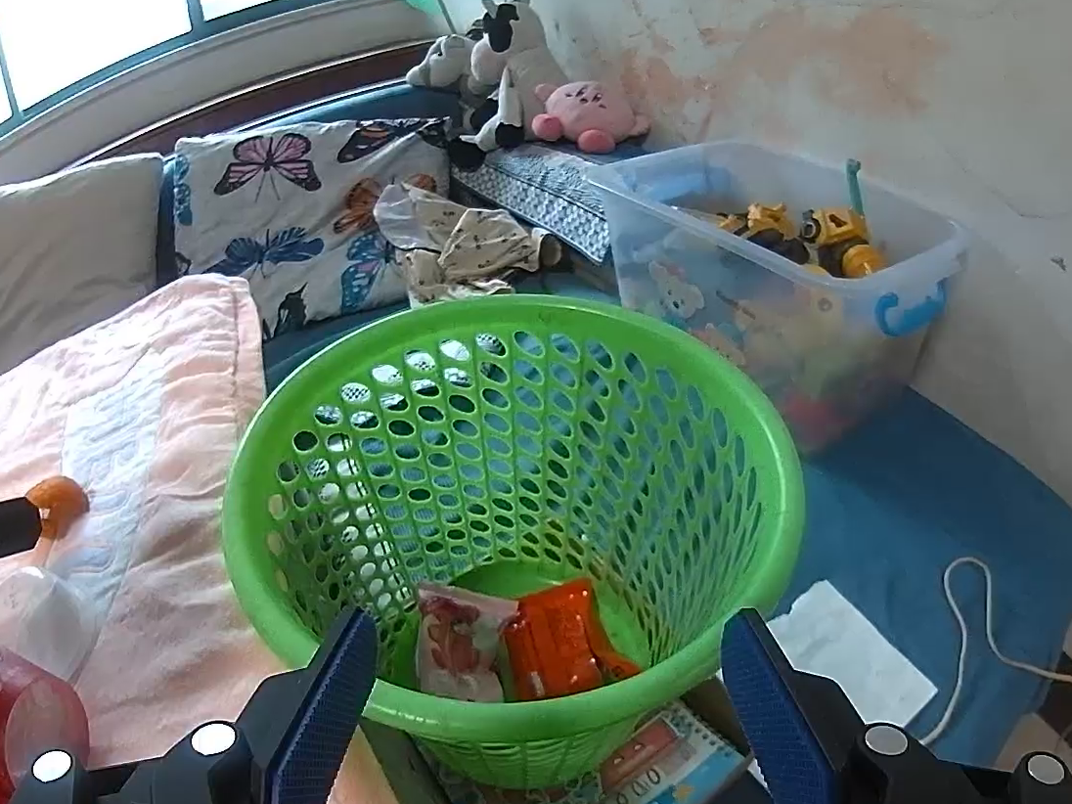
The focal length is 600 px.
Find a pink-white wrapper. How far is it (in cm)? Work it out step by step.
Position in the image: (456, 647)
Edges: (417, 636), (501, 648)
Size in pixels = √((501 - 417)² + (648 - 636)²) = 85 px
Actual size ≈ 6.3 cm
Distance from the camera = focal length · actual size / size in pixels = 600 · 6.3 / 85 = 44.5 cm
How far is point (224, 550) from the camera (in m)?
0.224
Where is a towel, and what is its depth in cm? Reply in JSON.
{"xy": [173, 438], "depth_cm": 31.5}
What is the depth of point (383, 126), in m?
1.072
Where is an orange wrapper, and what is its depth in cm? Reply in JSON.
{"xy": [558, 637], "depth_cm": 43.6}
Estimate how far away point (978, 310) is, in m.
0.599
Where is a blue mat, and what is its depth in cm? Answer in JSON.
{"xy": [936, 495], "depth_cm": 58.7}
